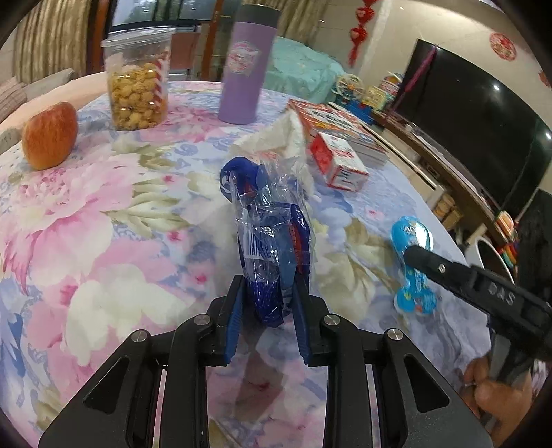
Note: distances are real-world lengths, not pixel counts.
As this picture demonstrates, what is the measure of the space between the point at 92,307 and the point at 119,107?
0.260m

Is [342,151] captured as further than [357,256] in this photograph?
Yes

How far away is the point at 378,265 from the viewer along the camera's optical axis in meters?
0.163

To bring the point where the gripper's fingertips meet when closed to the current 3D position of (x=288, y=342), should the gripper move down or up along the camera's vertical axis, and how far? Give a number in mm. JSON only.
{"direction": "down", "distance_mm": 32}

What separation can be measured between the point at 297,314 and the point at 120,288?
0.344 ft

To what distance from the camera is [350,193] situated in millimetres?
238

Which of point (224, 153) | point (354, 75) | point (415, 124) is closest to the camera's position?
point (224, 153)

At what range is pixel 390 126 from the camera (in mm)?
1134

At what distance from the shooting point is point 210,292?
0.394ft

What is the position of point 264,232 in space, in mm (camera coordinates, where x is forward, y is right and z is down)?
(104, 0, 3)

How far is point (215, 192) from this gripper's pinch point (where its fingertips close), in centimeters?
8.8

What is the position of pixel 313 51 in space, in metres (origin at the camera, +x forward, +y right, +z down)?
(1.530, 0.467, -1.729)

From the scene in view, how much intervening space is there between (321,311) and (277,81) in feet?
5.753

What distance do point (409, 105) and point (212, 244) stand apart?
1.611 meters

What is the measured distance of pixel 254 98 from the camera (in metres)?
0.278

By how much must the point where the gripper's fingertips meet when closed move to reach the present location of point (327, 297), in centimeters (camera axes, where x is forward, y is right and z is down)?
(0.3, 4.2, 1.3)

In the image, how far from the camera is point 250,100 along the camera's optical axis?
0.276 meters

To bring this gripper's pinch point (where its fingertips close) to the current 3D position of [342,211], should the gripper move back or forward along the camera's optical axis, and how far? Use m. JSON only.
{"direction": "forward", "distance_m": 0.070}

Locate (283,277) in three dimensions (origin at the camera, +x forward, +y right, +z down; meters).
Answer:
(0.104, 0.009, 0.025)

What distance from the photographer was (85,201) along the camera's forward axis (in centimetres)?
13.7

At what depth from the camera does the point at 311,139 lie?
0.910ft

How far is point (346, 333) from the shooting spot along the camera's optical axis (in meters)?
0.067

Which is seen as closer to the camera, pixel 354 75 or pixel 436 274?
pixel 436 274

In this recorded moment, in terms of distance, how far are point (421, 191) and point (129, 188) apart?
4.502ft

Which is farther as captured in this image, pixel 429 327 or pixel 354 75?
pixel 354 75

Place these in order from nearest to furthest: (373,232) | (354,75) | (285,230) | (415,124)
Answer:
(285,230)
(373,232)
(415,124)
(354,75)

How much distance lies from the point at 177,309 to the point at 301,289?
0.233 ft
